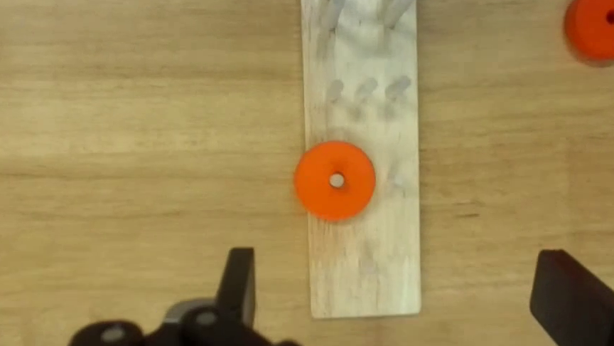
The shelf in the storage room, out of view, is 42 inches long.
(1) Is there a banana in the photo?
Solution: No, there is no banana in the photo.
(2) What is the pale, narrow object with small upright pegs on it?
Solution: A wooden peg board
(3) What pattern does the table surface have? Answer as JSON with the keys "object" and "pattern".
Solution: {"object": "table surface", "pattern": "wood grain"}
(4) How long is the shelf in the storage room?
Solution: The shelf in the storage room is 42 inches long.
(5) What is the depth value of the wooden stand at (x=364, y=268)?
Solution: 25.3 cm
